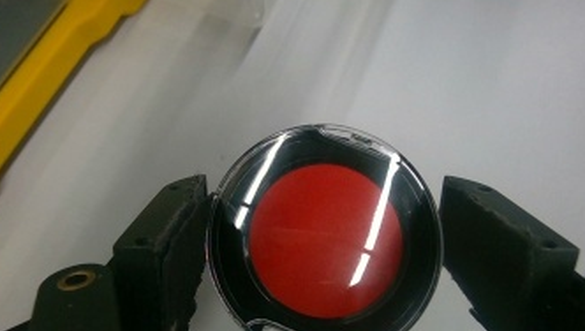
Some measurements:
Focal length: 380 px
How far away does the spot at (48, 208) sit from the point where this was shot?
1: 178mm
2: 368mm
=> 1: 178mm
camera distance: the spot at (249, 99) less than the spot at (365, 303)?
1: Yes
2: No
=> 2: No
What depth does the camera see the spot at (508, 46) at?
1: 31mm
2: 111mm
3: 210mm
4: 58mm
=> 3: 210mm
